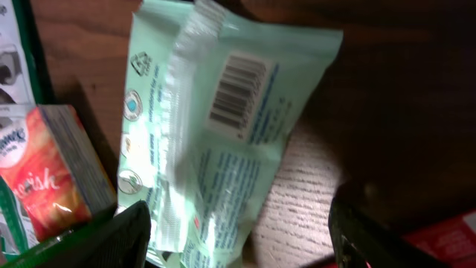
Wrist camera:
Figure out the distance from the fingertips to the red packet at (52, 170). Tell me briefly.
=> Estimated at 11.3 centimetres.
